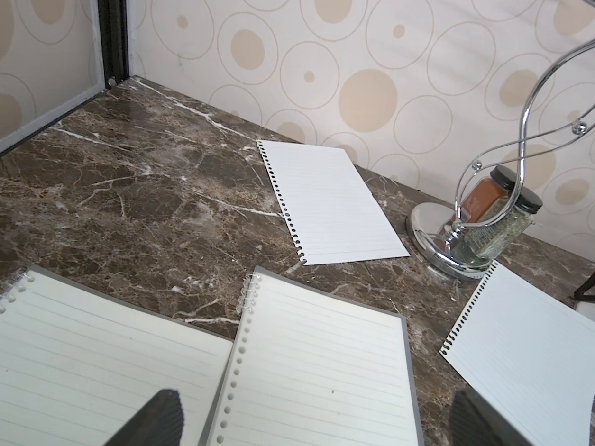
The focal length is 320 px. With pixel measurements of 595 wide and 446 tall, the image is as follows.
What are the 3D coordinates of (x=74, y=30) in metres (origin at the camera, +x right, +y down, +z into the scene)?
(-0.329, -0.267, 0.494)

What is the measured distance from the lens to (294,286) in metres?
0.35

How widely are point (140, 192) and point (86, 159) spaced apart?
78 millimetres

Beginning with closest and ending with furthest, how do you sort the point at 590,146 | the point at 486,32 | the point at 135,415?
the point at 135,415 → the point at 486,32 → the point at 590,146

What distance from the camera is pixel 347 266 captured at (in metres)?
0.41

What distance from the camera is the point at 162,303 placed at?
30.3cm

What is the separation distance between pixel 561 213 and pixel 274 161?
0.60 m

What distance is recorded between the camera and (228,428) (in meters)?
0.24

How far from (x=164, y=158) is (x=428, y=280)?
0.40 metres

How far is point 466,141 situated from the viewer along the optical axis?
1.926 ft

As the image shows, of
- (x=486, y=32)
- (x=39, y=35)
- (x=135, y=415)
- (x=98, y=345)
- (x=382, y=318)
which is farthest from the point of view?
(x=486, y=32)

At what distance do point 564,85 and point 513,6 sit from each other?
0.514 feet

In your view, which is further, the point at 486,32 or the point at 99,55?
the point at 99,55

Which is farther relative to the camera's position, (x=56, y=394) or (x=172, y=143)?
(x=172, y=143)

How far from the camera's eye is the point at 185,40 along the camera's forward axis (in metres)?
0.56

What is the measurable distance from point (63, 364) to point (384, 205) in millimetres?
448

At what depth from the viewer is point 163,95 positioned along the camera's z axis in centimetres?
55.1

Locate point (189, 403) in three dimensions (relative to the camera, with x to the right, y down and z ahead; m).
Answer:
(-0.083, 0.131, 0.250)

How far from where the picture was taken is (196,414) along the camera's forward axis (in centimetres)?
24.7

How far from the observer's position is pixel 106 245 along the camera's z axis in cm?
32.7

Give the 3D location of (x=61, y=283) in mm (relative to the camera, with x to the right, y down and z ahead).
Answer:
(-203, 49, 286)

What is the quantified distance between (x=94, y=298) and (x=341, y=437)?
240mm

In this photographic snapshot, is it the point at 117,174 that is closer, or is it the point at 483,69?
the point at 117,174
